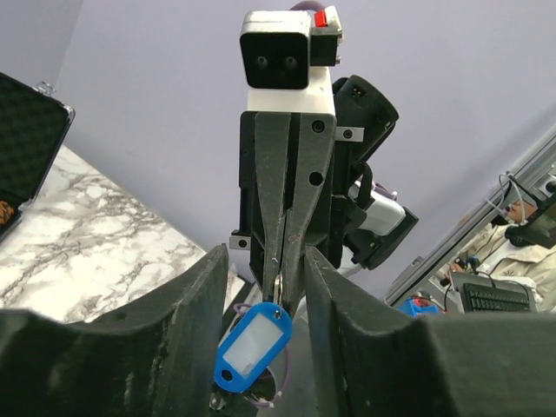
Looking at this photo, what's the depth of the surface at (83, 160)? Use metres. Seen from the camera, the surface at (83, 160) lies at a depth of 0.930 m.
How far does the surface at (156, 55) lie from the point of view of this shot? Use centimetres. From where the picture was taken, the surface at (156, 55) is about 81.5 cm away.
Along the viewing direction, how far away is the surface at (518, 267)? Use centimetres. The estimated depth of the surface at (518, 267) from the camera is 143.1 cm.
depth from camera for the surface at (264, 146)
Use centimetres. The estimated depth of the surface at (264, 146) from the camera is 20.2 cm.
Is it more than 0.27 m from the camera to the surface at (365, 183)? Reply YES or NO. YES
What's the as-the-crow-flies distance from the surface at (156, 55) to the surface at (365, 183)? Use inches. The distance from the surface at (156, 55) to the surface at (365, 183) is 27.5 in.
